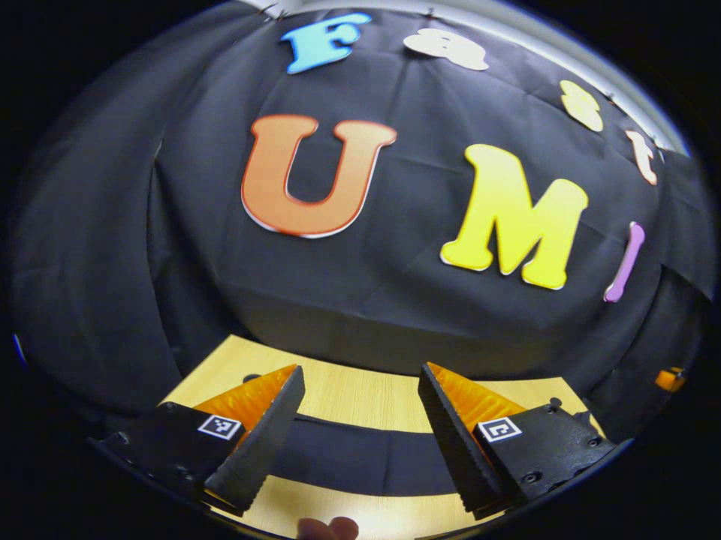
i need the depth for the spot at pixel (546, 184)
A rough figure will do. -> About 0.38 m
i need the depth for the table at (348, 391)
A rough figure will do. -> About 0.47 m
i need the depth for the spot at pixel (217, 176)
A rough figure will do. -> About 0.43 m
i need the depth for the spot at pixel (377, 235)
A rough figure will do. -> About 0.44 m
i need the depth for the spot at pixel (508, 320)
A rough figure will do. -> About 0.48 m
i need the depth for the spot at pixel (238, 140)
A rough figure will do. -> About 0.41 m
